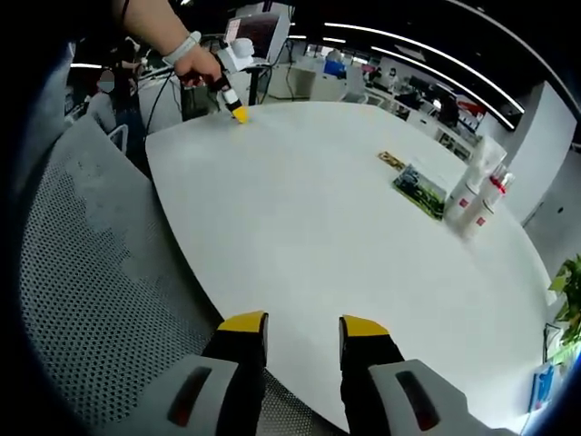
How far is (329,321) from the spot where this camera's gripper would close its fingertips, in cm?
3.6

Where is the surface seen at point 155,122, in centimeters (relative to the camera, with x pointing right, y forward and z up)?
(-124.5, 107.5, 89.1)

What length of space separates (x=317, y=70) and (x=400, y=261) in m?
3.188

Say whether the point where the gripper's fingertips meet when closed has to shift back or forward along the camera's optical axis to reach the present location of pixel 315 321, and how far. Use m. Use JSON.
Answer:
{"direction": "forward", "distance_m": 0.021}

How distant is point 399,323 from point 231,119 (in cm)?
50.2

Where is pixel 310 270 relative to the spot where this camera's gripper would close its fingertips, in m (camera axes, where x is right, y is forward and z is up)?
(-0.004, 0.052, 0.015)

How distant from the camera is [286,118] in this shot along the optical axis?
1.422ft

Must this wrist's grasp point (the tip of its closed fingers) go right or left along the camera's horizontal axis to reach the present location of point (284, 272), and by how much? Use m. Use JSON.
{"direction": "left", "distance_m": 0.028}

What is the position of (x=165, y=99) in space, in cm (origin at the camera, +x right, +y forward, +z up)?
(-113.8, 100.9, 106.2)

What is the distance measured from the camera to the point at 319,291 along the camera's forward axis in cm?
16.7

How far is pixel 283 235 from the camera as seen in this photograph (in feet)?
0.656

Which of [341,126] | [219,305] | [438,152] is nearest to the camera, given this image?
[219,305]

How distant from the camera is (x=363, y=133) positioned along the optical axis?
0.465 metres

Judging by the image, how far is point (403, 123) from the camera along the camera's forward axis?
0.798 meters

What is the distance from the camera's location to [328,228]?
0.218m

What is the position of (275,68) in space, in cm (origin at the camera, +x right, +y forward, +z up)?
(-49.4, 255.2, 286.4)

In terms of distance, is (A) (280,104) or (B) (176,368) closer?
(B) (176,368)

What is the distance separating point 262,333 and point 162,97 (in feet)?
5.986

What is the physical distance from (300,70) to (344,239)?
12.020 feet

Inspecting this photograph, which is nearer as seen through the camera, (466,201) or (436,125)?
(466,201)

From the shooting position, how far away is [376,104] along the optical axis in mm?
1925

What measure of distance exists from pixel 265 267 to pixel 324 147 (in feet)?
0.902

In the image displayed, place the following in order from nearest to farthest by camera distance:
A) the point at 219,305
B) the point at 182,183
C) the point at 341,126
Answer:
the point at 219,305, the point at 182,183, the point at 341,126

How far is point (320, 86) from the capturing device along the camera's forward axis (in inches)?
87.93

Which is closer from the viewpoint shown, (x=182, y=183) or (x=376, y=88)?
(x=182, y=183)

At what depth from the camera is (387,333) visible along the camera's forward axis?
76 millimetres

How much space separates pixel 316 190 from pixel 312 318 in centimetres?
16.8
